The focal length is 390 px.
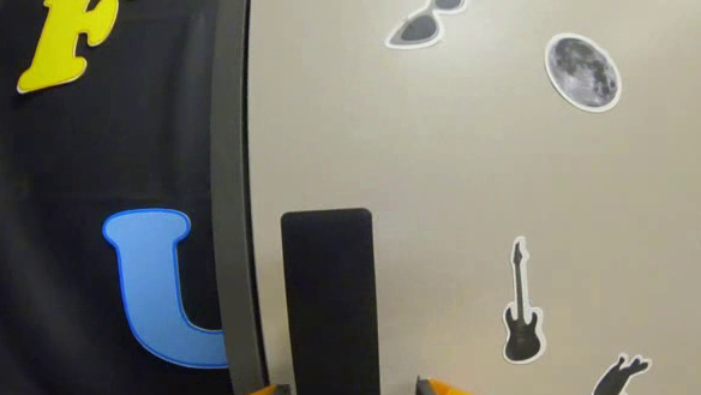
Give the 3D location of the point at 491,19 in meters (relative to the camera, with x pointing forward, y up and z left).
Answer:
(0.175, 0.106, -0.072)

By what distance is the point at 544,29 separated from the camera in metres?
0.174

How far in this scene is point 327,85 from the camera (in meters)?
0.172

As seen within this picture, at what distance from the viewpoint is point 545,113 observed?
170 millimetres

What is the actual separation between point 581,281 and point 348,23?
18.2 centimetres

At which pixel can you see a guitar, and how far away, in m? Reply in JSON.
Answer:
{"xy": [519, 316], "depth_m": 0.161}

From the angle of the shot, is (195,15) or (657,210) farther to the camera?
(195,15)

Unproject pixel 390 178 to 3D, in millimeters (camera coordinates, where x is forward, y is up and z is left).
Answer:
(167, 10, -17)

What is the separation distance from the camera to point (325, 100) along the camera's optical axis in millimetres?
172

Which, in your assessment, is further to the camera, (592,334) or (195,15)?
(195,15)

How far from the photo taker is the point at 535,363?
0.158 m

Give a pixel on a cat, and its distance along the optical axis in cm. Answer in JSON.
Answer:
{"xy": [610, 388], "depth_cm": 15.5}

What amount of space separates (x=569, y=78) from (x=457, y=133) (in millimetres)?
75

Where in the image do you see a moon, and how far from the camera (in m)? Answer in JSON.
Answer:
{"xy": [582, 72], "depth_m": 0.172}

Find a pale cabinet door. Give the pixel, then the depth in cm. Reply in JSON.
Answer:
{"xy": [485, 166], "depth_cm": 16.7}

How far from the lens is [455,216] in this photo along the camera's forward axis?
0.543 ft

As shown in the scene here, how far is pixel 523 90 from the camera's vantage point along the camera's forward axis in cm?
17.1

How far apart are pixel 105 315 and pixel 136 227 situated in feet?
0.622

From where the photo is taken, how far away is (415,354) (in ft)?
0.523

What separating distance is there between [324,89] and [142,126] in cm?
53.9
